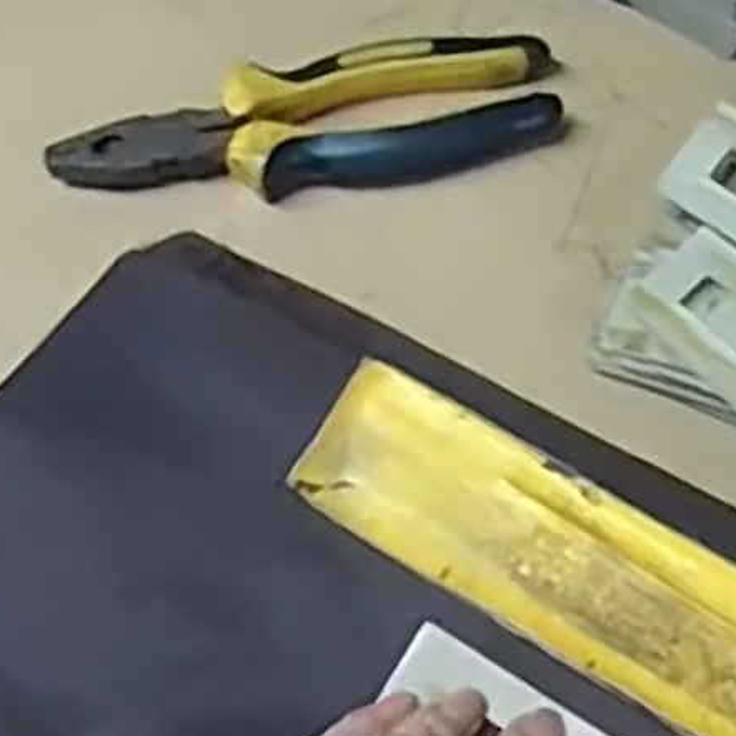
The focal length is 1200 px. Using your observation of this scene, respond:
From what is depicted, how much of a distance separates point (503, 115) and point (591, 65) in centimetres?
6.5

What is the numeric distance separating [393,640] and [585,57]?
283 millimetres

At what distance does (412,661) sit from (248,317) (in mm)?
122

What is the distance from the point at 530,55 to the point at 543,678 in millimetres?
266

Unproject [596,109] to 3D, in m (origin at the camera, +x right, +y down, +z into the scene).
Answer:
(0.096, -0.109, 0.496)

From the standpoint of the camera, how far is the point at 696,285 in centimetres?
41.0

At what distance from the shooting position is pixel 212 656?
1.111 ft

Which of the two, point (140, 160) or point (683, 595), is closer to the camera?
point (683, 595)

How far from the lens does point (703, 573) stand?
33.5cm

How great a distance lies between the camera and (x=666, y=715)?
12.62 inches

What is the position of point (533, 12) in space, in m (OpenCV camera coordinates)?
(0.073, -0.157, 0.520)

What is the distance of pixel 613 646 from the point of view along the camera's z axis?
1.084 ft

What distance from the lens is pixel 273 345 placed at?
388 millimetres

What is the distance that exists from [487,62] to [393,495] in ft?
0.713

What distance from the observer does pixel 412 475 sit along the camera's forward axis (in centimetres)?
35.3

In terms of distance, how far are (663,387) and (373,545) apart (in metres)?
0.125

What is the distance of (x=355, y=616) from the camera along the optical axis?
0.346 metres

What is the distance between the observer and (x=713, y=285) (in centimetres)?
40.9

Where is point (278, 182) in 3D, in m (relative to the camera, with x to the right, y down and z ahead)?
(-0.034, -0.073, 0.473)
